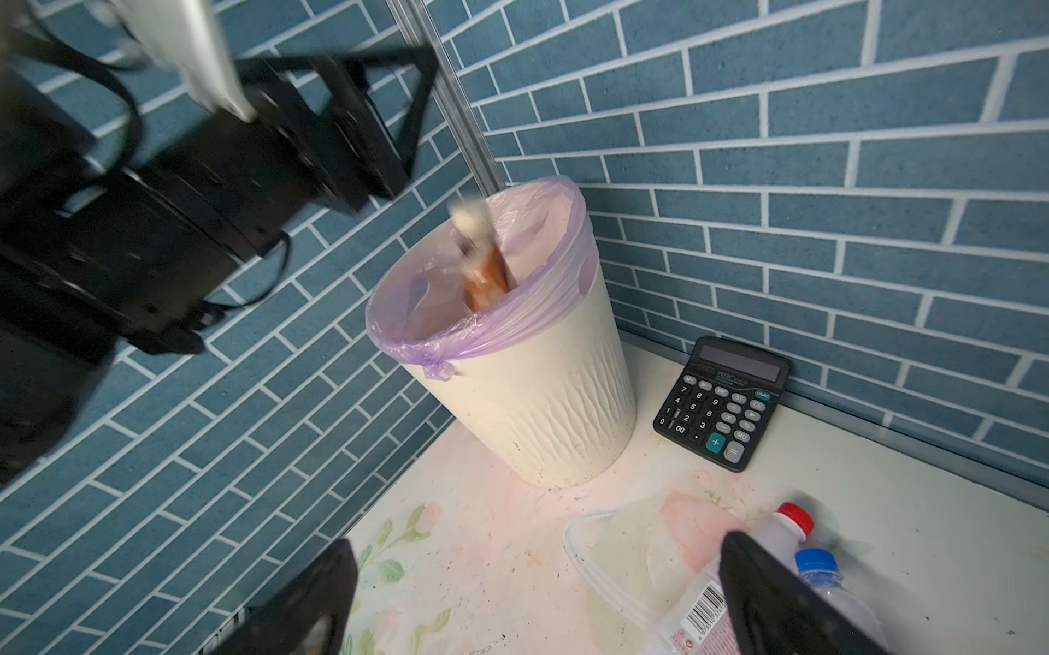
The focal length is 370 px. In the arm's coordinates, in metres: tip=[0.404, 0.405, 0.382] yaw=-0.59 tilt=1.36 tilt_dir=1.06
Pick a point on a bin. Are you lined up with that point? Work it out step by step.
Bin: at (540, 408)
Going straight down, the gripper lands: below the picture
Error right in the picture ≈ -0.065 m
Error up in the picture ≈ 0.217 m
Picture right, in the arm's axes = (cos(yaw), sin(yaw)) = (cos(-0.59), sin(-0.59)) = (0.831, -0.556)
Picture up, in the arm's axes = (-sin(yaw), cos(yaw)) = (0.556, 0.831)
Move = error right * picture right + error up * picture up = -0.065 * (0.831, -0.556) + 0.217 * (0.556, 0.831) = (0.067, 0.216) m
Goal = tip + move = (0.404, 0.405) + (0.067, 0.216) = (0.471, 0.621) m
Length of the move = sqrt(0.067^2 + 0.216^2) = 0.226 m
Lined up (within 0.02 m)? 0.226 >= 0.02, so no
